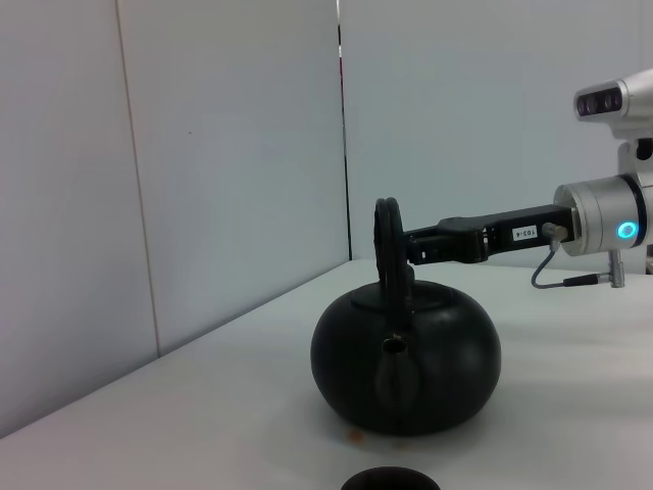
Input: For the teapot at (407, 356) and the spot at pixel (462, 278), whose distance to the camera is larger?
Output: the spot at pixel (462, 278)
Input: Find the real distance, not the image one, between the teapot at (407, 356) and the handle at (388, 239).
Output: approx. 0.077 m
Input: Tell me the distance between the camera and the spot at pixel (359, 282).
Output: approx. 0.833 m
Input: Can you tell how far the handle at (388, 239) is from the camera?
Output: approx. 0.410 m
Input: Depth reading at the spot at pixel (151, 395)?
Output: approx. 0.523 m
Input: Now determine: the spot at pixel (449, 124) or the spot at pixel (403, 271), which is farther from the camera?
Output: the spot at pixel (449, 124)
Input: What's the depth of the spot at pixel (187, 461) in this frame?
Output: approx. 0.414 m
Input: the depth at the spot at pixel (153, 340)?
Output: approx. 0.610 m
